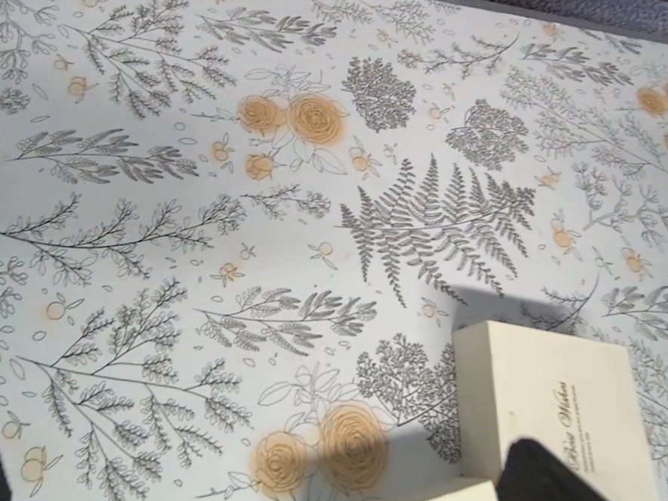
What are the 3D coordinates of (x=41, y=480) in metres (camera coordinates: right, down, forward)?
(-0.138, 0.101, 0.236)

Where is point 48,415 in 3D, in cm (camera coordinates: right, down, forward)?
(-14.2, 7.6, 24.4)

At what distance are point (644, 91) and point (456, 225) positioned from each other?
255 millimetres

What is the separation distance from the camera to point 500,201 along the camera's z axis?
0.392 meters

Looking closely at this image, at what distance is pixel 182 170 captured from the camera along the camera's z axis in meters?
0.307

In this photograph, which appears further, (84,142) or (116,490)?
(84,142)

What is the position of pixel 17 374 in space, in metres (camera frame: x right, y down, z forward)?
(-0.159, 0.058, 0.243)

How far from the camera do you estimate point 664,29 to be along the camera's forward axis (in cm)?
56.6

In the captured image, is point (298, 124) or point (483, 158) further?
point (483, 158)

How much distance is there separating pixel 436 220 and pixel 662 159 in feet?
0.761

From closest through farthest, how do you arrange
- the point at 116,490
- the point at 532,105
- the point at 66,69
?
1. the point at 116,490
2. the point at 66,69
3. the point at 532,105

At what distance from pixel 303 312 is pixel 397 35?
23.1 centimetres

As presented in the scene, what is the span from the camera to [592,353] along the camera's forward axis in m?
0.334

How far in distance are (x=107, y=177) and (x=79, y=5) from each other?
4.95 inches

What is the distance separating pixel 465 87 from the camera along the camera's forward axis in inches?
16.44

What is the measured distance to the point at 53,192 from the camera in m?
0.272

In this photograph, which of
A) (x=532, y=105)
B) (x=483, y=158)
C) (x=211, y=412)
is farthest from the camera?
(x=532, y=105)

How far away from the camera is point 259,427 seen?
28.2 cm

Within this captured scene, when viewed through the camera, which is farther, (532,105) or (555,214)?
(532,105)

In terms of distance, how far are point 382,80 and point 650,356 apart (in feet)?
0.826

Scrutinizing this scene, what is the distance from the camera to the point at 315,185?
1.112 ft

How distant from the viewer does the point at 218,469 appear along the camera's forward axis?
10.58 inches

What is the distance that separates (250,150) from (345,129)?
2.89 inches
